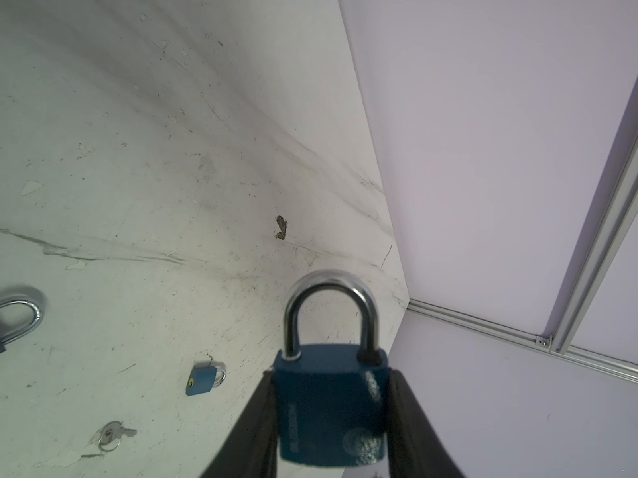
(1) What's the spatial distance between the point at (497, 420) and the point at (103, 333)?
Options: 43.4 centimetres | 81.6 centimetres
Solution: 81.6 centimetres
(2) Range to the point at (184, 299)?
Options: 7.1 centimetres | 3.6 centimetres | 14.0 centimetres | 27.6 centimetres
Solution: 27.6 centimetres
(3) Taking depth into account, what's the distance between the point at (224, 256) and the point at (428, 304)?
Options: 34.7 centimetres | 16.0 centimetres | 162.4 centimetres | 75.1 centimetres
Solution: 75.1 centimetres
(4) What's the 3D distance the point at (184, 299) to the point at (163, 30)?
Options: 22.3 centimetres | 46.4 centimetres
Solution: 22.3 centimetres
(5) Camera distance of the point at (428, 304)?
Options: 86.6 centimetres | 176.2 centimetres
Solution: 86.6 centimetres
